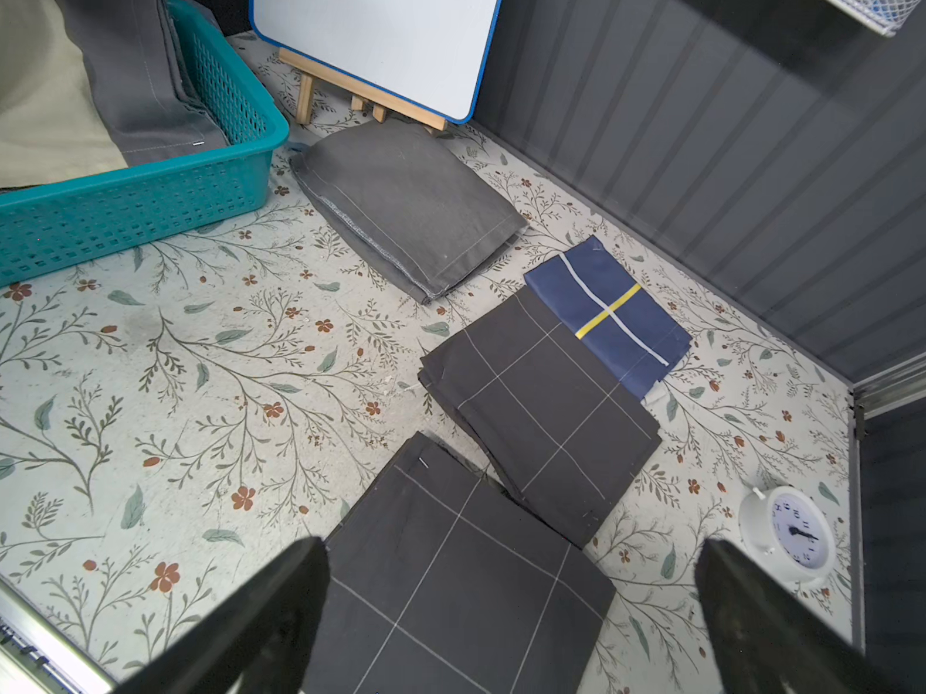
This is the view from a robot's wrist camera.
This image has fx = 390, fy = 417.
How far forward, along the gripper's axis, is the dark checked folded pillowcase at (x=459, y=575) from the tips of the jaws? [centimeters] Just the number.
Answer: 15.0
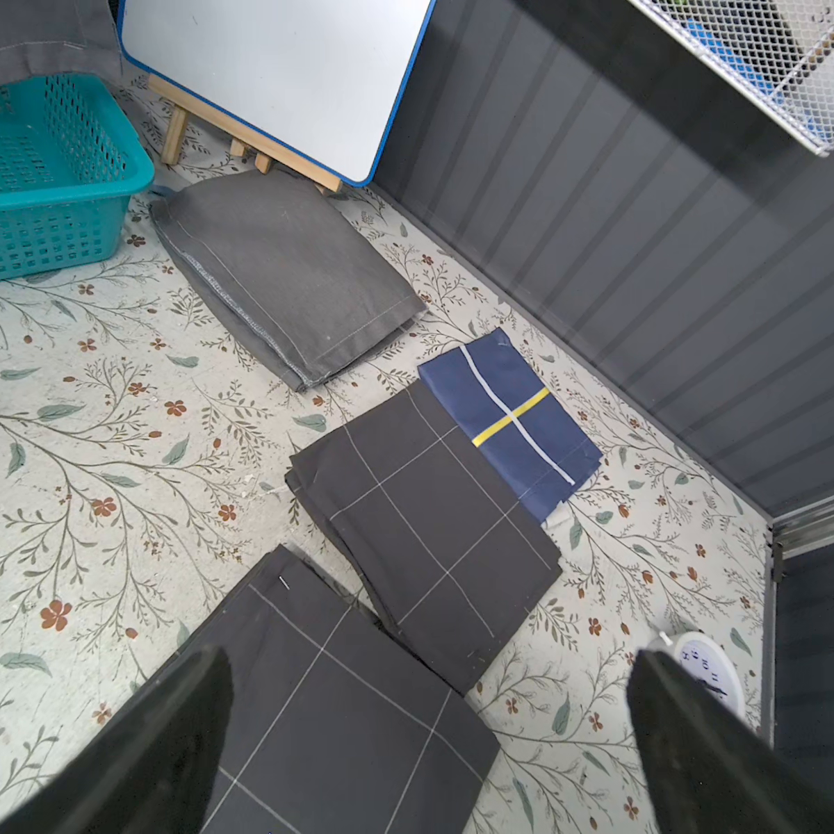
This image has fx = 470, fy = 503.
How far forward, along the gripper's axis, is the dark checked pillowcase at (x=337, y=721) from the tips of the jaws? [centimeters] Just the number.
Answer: 14.2
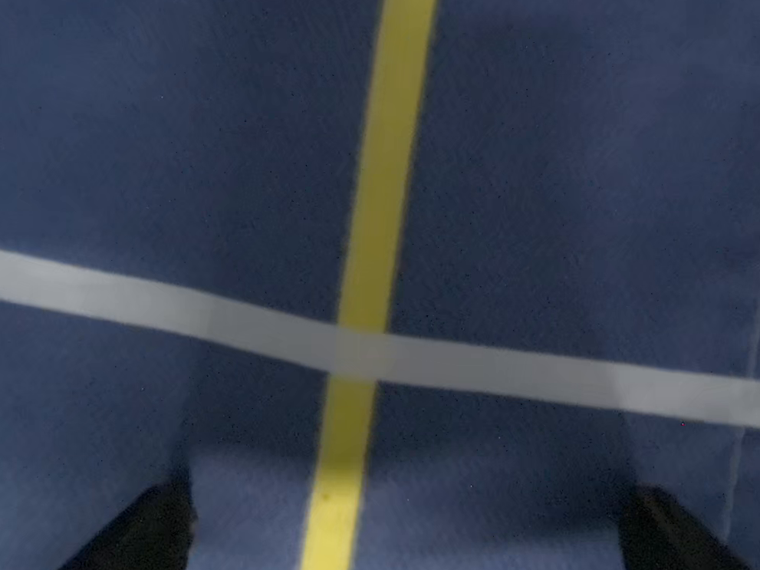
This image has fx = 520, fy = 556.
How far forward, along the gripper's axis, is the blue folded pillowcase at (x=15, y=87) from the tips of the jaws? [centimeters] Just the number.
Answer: 2.3
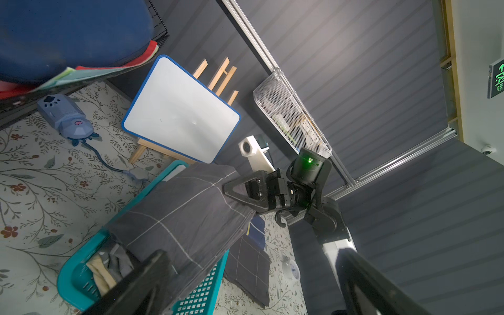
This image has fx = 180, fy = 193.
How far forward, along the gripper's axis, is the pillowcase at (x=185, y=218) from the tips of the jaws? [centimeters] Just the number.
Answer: 11.6
